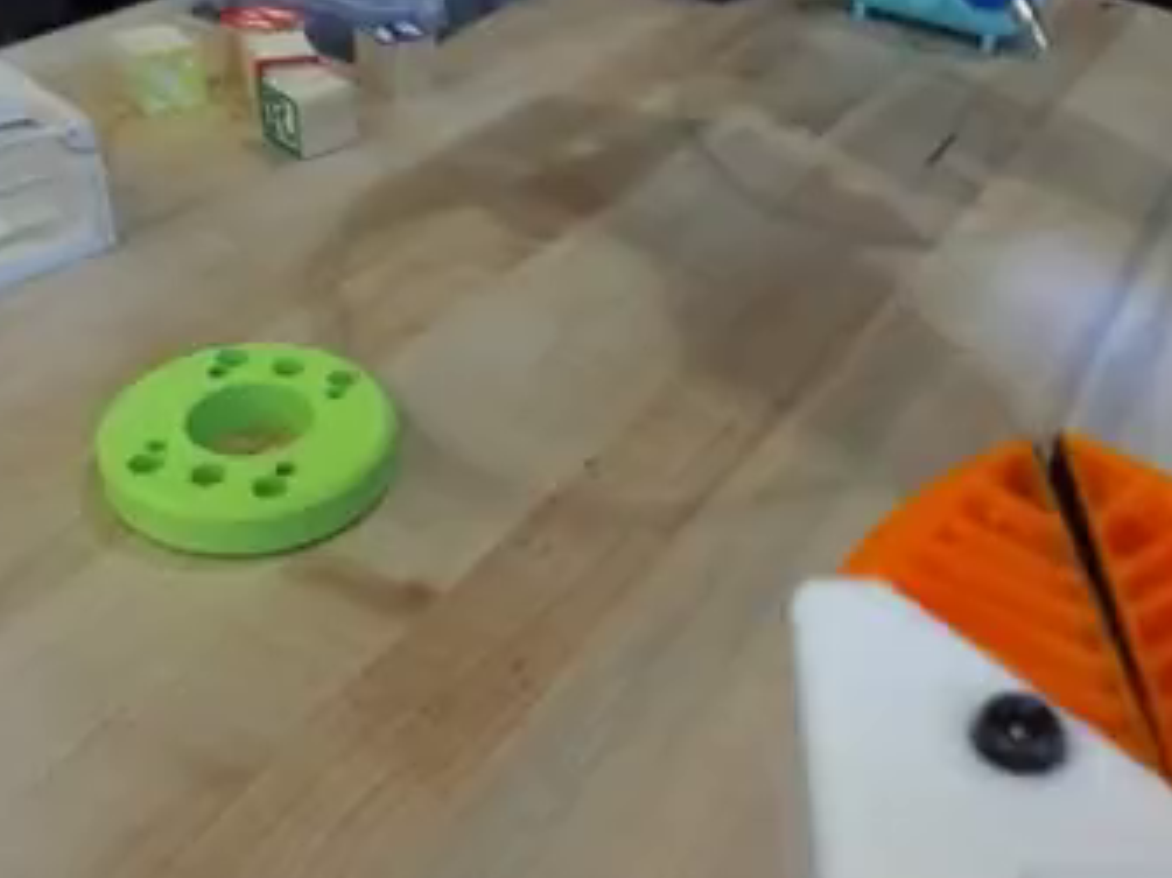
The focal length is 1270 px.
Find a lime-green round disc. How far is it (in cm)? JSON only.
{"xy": [243, 449], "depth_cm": 41.6}
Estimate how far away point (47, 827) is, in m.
0.304
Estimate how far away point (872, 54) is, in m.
0.769
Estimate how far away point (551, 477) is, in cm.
42.7
